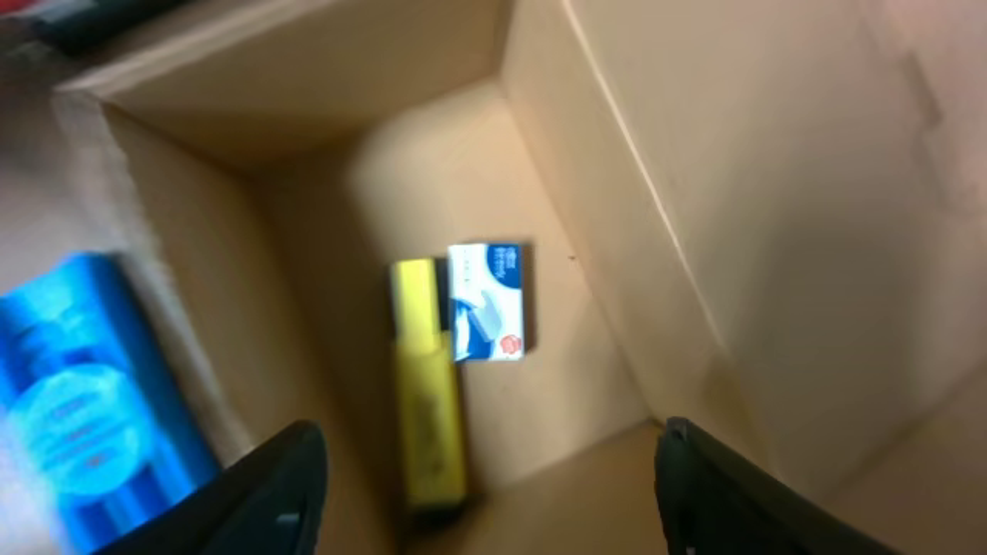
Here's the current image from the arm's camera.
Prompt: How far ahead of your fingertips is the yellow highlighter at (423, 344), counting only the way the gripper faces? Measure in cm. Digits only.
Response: 11.8

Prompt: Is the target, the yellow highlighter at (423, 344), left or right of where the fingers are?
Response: left

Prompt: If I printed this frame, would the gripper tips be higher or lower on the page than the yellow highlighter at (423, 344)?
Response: lower

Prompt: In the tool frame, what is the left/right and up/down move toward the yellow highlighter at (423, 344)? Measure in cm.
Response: left by 3.0, down by 4.9

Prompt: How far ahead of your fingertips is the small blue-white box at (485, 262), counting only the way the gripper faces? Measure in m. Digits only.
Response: 0.137

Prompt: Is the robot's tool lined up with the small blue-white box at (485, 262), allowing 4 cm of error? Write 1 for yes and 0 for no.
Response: 1

